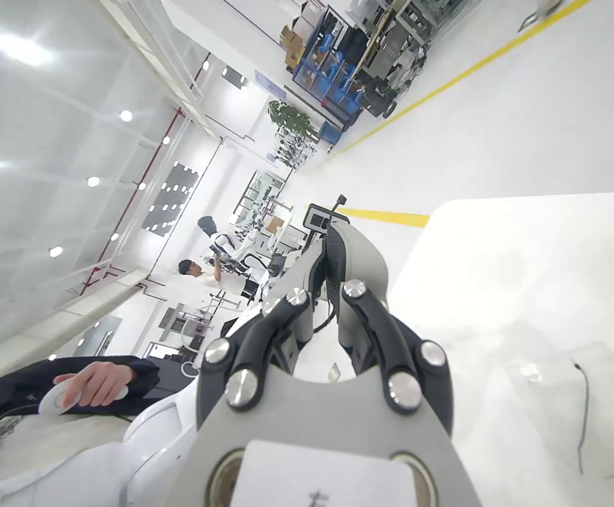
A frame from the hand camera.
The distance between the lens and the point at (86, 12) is 130.2 inches.
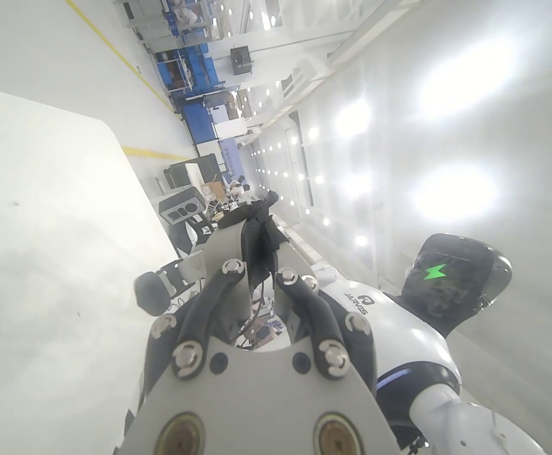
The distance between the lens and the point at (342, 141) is 197.1 inches.
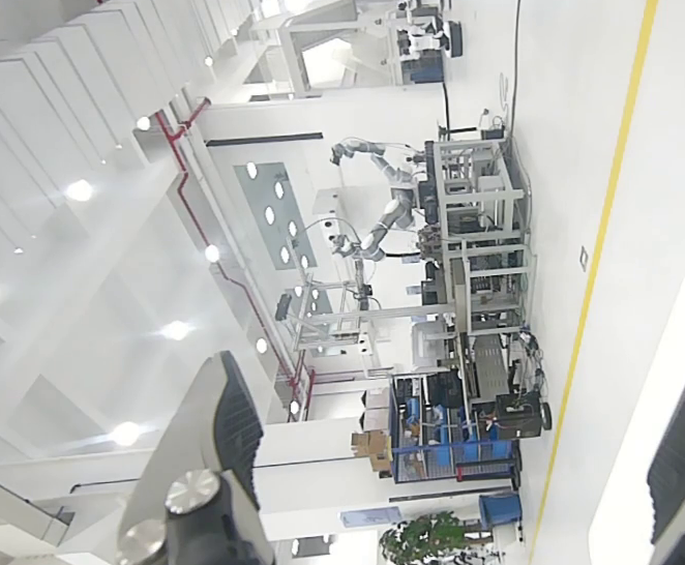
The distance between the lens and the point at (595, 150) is 89.6 inches.
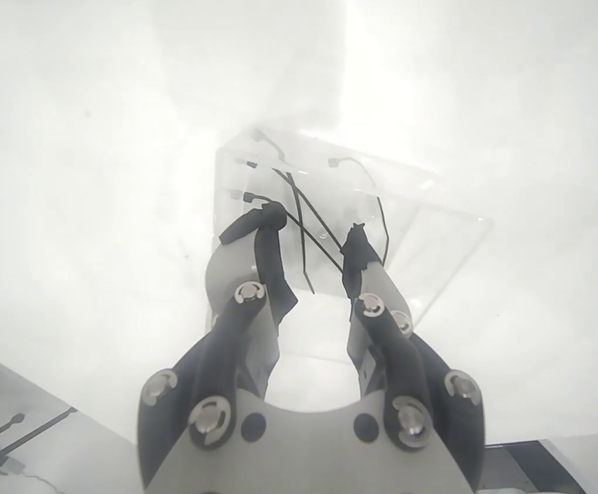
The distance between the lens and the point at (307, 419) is 2.4 inches.
